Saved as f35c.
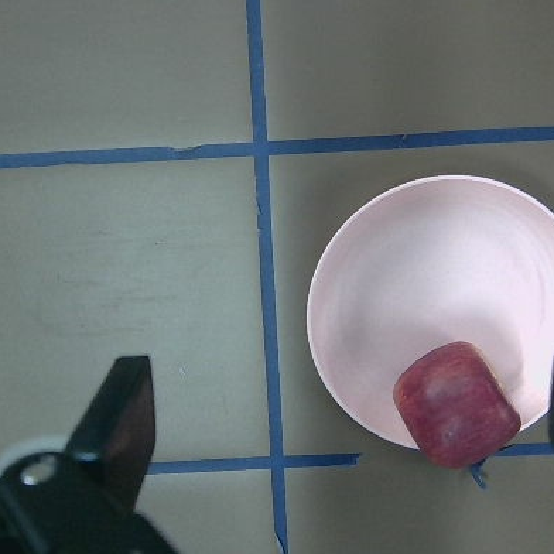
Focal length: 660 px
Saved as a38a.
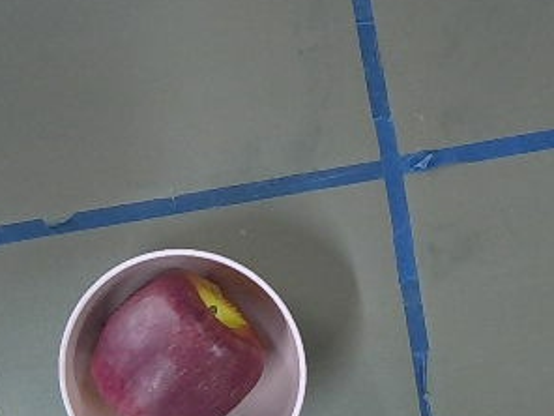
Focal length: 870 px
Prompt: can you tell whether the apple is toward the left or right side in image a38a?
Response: left

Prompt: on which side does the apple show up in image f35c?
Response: right

